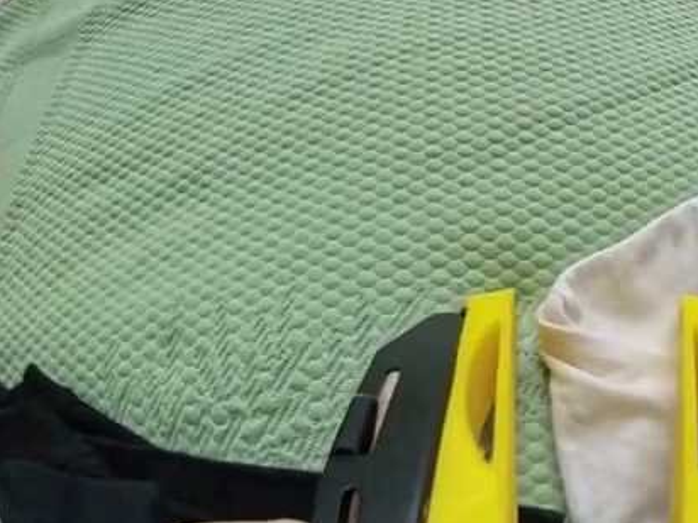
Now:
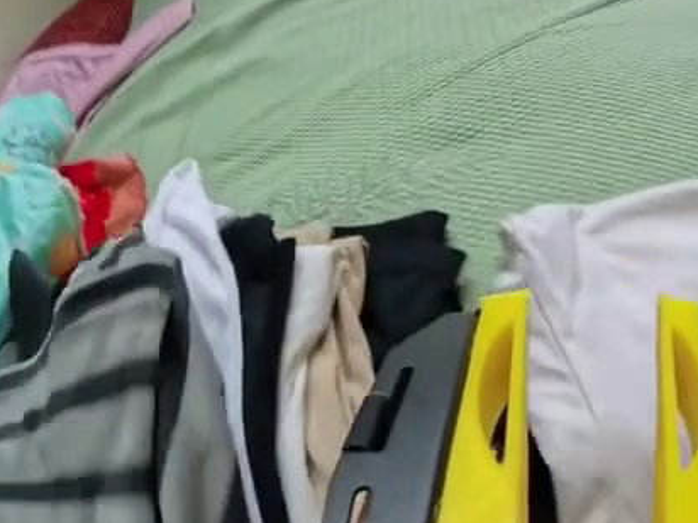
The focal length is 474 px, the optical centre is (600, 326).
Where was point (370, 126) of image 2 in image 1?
[358, 185]
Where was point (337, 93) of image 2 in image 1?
[302, 84]
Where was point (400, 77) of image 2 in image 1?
[426, 81]
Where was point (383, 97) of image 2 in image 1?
[389, 120]
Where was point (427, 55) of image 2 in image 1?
[480, 46]
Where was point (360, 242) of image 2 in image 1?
out of view
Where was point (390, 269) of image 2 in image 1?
out of view
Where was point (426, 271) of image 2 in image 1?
out of view
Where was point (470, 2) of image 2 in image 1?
out of view
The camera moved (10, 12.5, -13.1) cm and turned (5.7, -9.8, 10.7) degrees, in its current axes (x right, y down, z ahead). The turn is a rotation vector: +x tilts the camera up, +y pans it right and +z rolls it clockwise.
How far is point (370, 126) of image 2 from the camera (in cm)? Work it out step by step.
In image 1: (358, 185)
Lens distortion: too large to triangulate
Depth by eye: about 30.4 cm
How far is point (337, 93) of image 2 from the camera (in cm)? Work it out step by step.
In image 1: (302, 84)
Lens distortion: too large to triangulate
Depth by eye: about 32.2 cm
